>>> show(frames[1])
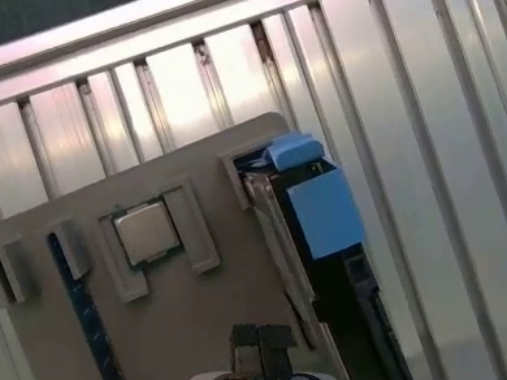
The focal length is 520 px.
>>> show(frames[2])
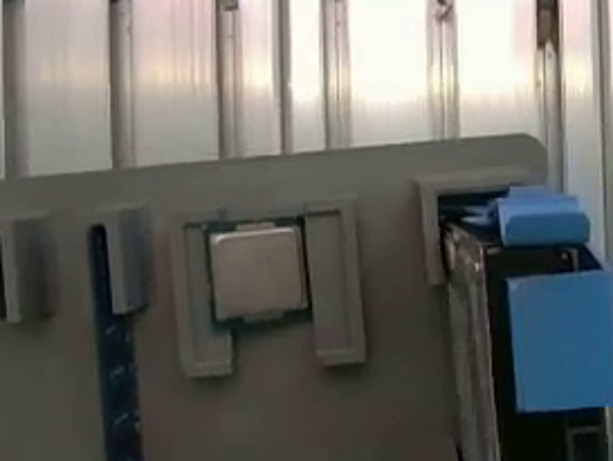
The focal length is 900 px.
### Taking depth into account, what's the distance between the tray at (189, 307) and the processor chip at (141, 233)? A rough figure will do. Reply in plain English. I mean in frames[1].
Looks like 6 centimetres.

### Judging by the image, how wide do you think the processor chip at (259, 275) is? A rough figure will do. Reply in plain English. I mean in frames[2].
About 3 centimetres, judging by the image.

